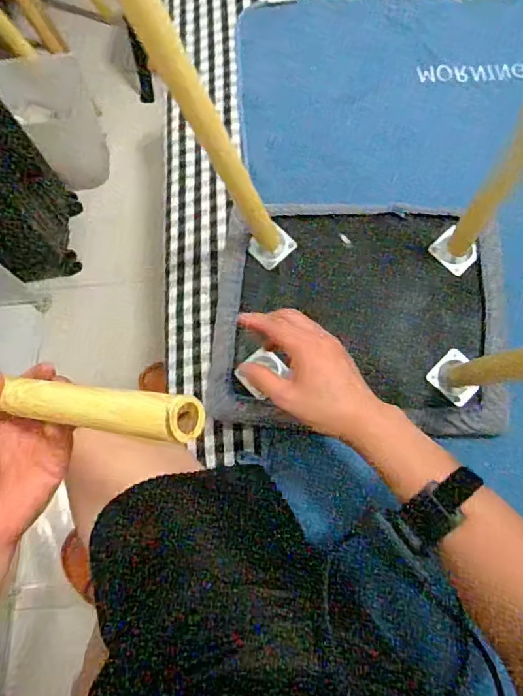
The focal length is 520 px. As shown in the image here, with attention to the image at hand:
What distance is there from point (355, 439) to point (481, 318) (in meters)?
0.25

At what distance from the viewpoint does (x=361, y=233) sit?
626mm

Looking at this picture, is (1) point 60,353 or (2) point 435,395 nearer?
(2) point 435,395

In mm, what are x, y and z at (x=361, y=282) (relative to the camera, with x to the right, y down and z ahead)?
(127, -83, 630)

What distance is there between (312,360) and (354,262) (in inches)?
9.32

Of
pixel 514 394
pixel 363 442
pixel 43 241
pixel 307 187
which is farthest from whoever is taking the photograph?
pixel 43 241

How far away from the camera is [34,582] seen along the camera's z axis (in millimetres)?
1209

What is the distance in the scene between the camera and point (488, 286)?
0.56m

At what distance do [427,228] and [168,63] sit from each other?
0.35m

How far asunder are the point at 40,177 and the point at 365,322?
1084 millimetres

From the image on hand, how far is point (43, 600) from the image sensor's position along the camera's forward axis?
3.902 ft

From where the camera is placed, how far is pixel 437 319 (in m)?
0.59

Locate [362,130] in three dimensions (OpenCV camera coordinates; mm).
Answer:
(141, -299, 686)

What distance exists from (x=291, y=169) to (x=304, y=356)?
34.1 centimetres

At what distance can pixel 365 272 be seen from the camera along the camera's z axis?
62.8cm

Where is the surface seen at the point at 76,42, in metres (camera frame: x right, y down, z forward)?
(-0.505, -0.859, 1.482)

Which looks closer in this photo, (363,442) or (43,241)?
(363,442)

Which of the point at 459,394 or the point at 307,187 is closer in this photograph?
the point at 459,394

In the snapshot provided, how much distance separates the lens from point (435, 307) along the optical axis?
23.26 inches

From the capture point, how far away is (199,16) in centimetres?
80.1

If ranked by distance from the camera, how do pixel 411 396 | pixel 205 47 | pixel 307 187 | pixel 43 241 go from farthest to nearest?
1. pixel 43 241
2. pixel 205 47
3. pixel 307 187
4. pixel 411 396

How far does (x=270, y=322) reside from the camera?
1.526 ft

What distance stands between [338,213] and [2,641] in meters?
1.14
